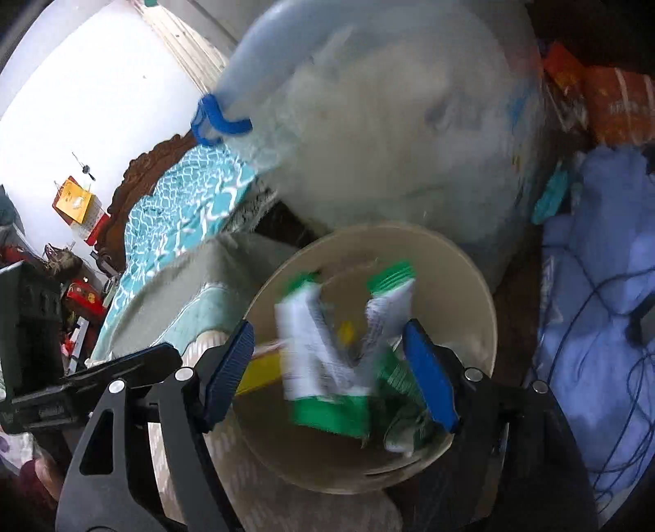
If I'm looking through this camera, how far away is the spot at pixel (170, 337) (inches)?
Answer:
approx. 11.4 inches
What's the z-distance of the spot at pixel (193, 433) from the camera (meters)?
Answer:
approx. 0.048 meters
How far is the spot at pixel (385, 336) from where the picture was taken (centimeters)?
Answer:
approx. 11.6 centimeters
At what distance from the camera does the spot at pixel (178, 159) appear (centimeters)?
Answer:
approx. 186.8 centimeters
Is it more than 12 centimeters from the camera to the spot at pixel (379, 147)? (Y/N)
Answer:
Y
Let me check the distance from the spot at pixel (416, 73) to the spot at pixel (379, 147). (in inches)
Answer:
approx. 2.5 inches
